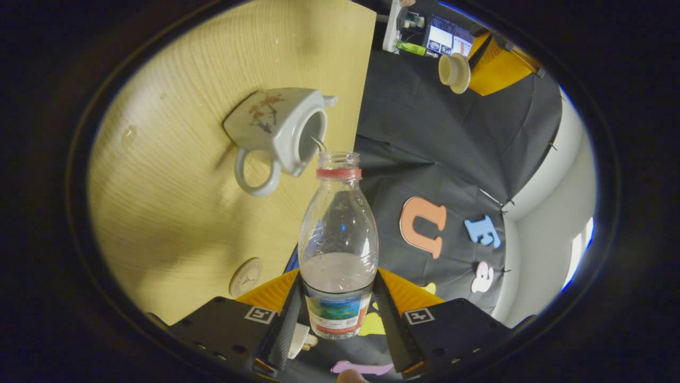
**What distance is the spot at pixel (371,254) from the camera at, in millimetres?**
Roughly 111 millimetres.

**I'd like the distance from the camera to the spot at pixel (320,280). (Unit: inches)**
Roughly 4.2 inches.

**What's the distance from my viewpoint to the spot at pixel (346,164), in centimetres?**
Roughly 10.5 centimetres.

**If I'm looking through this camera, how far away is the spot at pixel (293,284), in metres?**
Roughly 0.112 metres.

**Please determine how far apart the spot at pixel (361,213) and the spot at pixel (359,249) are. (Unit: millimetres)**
Roughly 26 millimetres.

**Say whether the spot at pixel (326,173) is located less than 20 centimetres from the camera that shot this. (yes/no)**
Yes.

